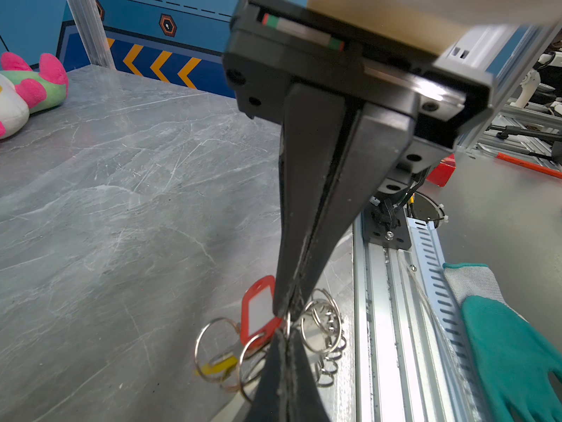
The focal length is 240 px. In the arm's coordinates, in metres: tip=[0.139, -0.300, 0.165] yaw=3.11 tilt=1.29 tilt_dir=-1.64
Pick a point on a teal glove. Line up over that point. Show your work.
Teal glove: pixel (516, 358)
Spot straight below the gripper: (259, 416)
Gap right in the image ≈ 0.262 m
Gap up in the image ≈ 0.044 m
Image right, in the arm's axes = (cos(yaw), sin(yaw)) = (cos(3.11), sin(3.11)) = (-1.000, 0.032)
Image up, in the arm's axes = (-sin(yaw), cos(yaw)) = (-0.032, -1.000)
Move = gap right × image right + gap up × image up = 0.262 × (-1.000, 0.032) + 0.044 × (-0.032, -1.000) = (-0.263, -0.036) m
Goal = tip + move = (0.139, -0.300) + (-0.263, -0.036) = (-0.124, -0.336) m
Length of the move = √((-0.263)² + (-0.036)²) = 0.265 m
Lined up before moving (within 0.02 m)? 0.265 ≥ 0.02, so no
